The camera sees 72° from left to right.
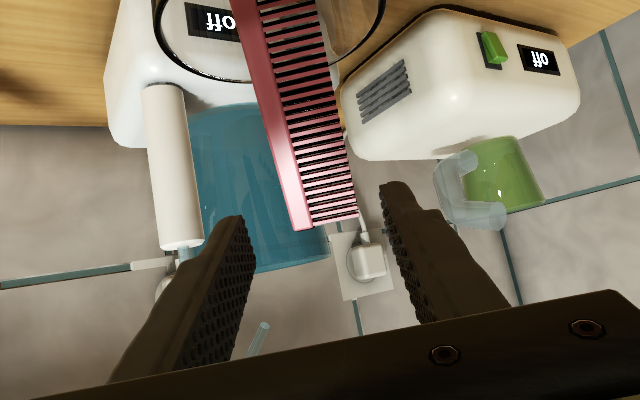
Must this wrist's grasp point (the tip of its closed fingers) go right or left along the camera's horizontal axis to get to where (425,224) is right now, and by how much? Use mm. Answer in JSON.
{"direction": "right", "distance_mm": 34}

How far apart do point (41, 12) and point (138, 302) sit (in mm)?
248

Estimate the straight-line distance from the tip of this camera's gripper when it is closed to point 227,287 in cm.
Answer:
5.3

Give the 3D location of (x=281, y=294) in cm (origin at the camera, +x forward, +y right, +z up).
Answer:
(47.3, -4.1, -10.1)

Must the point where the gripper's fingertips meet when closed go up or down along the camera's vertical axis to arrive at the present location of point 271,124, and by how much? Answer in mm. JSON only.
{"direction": "up", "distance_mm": 43}

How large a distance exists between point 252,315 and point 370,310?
0.496 ft

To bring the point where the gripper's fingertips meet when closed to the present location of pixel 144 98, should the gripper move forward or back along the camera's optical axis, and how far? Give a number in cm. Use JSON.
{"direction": "forward", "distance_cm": 4.2}

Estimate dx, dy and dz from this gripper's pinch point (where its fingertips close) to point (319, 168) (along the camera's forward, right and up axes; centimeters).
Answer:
(1.6, 0.2, 2.5)

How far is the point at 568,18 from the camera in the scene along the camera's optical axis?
0.387 m

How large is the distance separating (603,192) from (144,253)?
552mm

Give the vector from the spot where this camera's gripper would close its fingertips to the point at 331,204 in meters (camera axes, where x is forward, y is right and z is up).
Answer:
(0.019, 0.007, 0.009)

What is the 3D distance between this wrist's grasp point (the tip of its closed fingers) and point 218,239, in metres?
0.043

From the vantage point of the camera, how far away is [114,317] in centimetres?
38.6

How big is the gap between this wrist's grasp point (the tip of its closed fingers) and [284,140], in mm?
39

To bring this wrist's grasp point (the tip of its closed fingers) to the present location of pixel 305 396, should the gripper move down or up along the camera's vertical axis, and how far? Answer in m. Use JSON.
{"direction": "down", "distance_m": 0.018}

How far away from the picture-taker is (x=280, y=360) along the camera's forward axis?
73 millimetres

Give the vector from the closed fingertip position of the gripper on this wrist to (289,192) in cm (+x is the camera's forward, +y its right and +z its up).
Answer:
(1.5, -1.2, 1.4)

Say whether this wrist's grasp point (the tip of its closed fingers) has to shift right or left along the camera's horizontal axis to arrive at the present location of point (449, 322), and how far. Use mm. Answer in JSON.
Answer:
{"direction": "right", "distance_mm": 23}

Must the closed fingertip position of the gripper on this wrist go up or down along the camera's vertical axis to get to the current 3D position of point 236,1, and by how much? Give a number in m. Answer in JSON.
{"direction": "up", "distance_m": 0.086}

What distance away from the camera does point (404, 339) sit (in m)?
0.071
